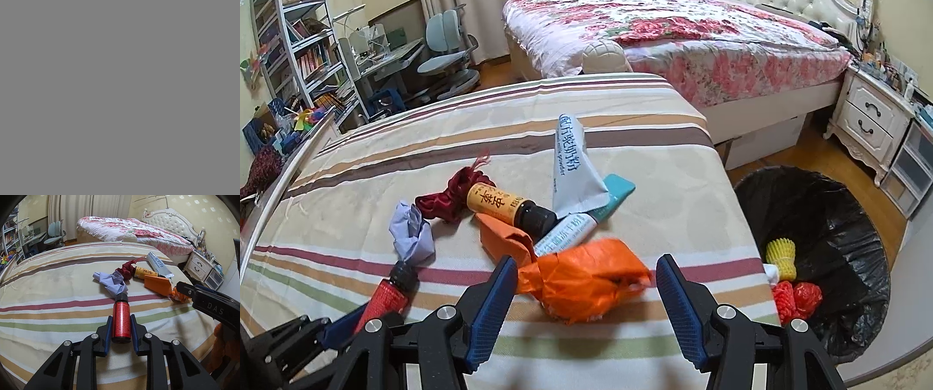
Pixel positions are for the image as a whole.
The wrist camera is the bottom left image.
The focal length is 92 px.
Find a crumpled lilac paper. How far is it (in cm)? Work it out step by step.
Pixel: (112, 282)
Endpoints: (105, 288), (120, 273)
Apparent span = sqrt((120 - 105)^2 + (288 - 273)^2) = 21 px
True span ≈ 3.7 cm
Distance from the camera = focal length * true span / apparent span = 92 * 3.7 / 21 = 16.2 cm
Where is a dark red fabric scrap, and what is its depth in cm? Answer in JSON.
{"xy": [126, 269], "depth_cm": 18.1}
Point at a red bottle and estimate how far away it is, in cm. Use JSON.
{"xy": [121, 321], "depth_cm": 10.3}
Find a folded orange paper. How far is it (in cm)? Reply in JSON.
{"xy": [158, 284], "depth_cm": 16.4}
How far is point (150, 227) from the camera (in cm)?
142.2
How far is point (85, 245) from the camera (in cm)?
30.5
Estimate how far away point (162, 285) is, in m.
0.162
